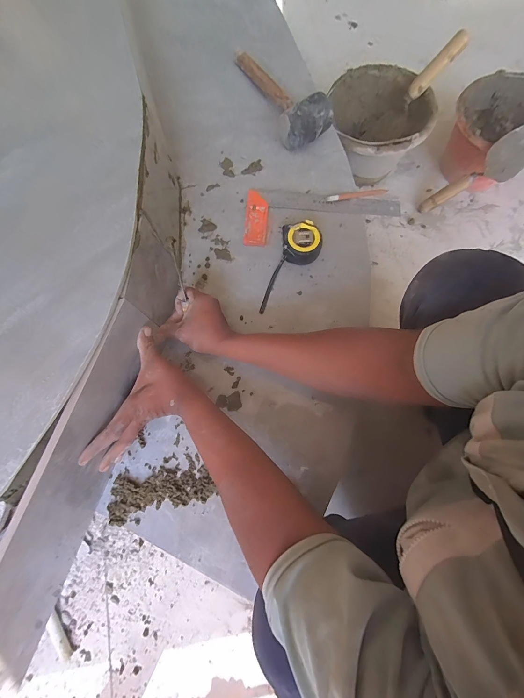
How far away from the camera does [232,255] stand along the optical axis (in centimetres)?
53.9

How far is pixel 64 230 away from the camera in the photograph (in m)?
0.36

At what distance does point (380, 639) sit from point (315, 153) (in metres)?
0.73

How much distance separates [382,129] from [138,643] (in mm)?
1308

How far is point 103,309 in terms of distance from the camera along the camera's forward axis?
0.33 m

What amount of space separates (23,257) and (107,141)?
0.19 metres

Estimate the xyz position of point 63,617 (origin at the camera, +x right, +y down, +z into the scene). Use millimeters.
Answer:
(-395, 535, 570)

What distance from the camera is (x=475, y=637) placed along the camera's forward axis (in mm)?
169

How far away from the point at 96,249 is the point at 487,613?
1.563ft

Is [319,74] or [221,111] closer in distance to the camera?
[221,111]

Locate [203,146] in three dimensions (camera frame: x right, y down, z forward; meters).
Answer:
(-0.122, -0.424, 0.598)

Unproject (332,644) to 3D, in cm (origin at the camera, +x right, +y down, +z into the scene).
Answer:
(5.1, 21.5, 20.8)

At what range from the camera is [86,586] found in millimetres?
585

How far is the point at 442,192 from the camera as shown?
719mm

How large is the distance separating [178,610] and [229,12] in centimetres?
135.5

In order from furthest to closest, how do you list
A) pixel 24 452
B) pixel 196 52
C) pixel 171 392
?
1. pixel 196 52
2. pixel 171 392
3. pixel 24 452

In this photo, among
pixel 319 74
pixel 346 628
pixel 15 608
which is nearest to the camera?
pixel 346 628

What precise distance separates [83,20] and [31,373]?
54.1cm

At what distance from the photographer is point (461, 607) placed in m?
0.19

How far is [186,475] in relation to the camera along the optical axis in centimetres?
44.2

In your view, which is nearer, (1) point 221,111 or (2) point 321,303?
(2) point 321,303

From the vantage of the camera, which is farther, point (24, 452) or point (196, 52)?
point (196, 52)

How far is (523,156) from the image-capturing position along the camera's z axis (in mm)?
636
